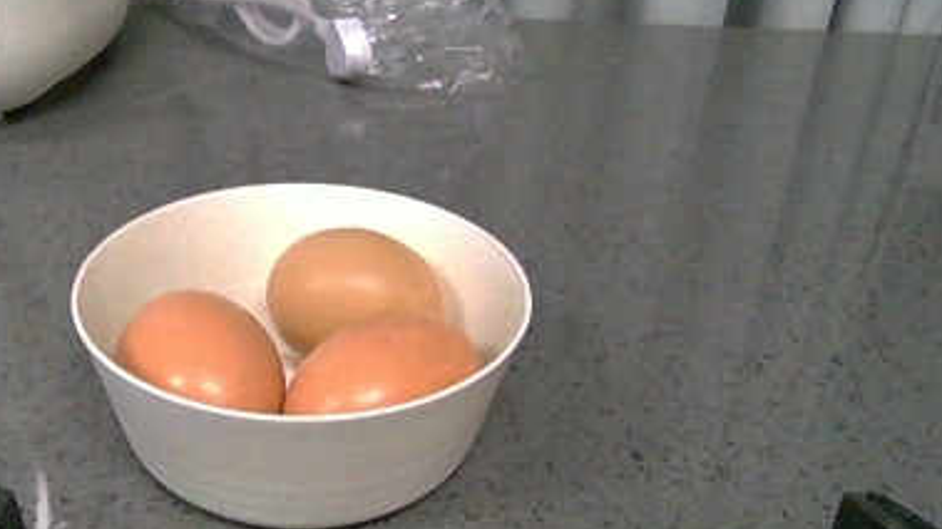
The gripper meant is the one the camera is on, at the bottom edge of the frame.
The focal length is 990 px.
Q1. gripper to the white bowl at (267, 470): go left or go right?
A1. left

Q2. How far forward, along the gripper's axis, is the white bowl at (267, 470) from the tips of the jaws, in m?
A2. 0.099 meters

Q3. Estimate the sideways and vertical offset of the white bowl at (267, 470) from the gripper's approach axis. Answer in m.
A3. left by 0.022 meters, down by 0.077 meters

